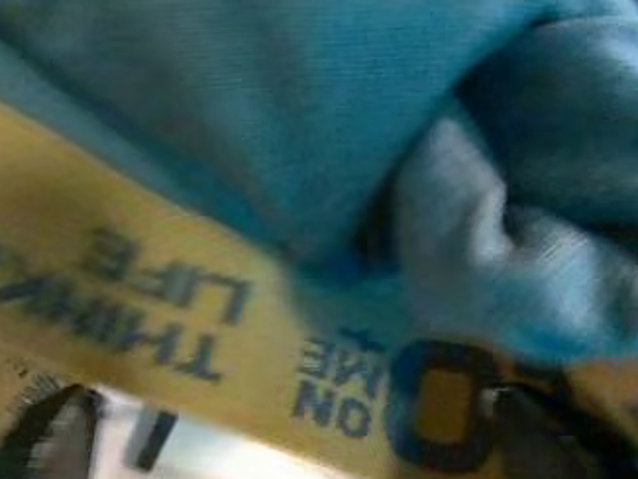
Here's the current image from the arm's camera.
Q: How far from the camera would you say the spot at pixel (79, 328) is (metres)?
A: Depth: 0.101 m.
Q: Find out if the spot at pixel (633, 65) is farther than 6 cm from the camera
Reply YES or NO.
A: YES
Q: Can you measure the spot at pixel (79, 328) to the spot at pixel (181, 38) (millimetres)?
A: They're about 40 mm apart.
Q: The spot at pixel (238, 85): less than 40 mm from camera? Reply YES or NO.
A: NO
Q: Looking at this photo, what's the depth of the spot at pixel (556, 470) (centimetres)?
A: It's 8.9 cm away.
